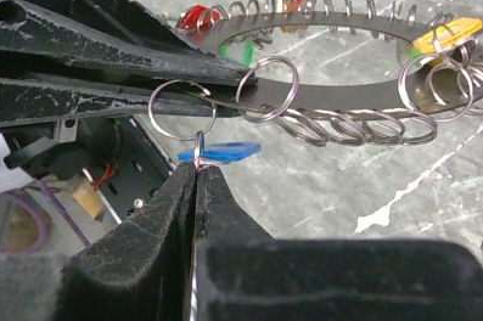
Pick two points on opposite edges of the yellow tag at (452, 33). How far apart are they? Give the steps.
Physical size ≈ 2.3 cm
Edges: (416, 50), (482, 21)
Apparent size = sqrt((482 - 416)^2 + (50 - 21)^2) = 72 px
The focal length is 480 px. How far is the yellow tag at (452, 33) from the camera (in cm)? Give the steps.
Depth = focal length * physical size / apparent size = 480 * 2.3 / 72 = 15.3 cm
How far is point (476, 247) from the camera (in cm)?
41.9
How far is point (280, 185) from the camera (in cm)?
48.4
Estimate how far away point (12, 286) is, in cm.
3.9
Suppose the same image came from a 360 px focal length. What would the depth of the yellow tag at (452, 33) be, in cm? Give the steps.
Depth = focal length * physical size / apparent size = 360 * 2.3 / 72 = 11.5 cm
